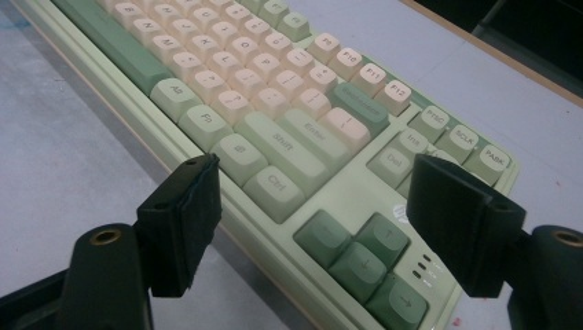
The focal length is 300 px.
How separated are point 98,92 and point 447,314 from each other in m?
0.201

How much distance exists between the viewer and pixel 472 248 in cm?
7.0

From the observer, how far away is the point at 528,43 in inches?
51.12

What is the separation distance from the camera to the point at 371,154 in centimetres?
15.9

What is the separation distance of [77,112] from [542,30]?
169.3 centimetres

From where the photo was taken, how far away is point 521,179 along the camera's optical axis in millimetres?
223

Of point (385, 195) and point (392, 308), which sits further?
point (385, 195)

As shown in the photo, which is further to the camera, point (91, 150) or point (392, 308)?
point (91, 150)

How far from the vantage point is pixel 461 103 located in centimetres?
26.9

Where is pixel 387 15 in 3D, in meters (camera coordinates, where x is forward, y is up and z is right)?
(0.350, 0.176, 0.113)

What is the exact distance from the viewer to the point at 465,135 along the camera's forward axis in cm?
16.8

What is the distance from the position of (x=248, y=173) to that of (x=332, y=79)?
0.083 m

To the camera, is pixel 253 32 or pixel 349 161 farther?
pixel 253 32

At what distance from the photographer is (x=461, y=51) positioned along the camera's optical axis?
13.39 inches

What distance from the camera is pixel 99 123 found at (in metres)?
0.159

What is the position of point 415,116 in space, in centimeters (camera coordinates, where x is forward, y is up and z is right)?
(18.5, 3.0, 7.7)

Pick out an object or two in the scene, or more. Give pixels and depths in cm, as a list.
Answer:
- arrow keys (360, 250): 11.9 cm
- Ctrl key (275, 189): 12.7 cm
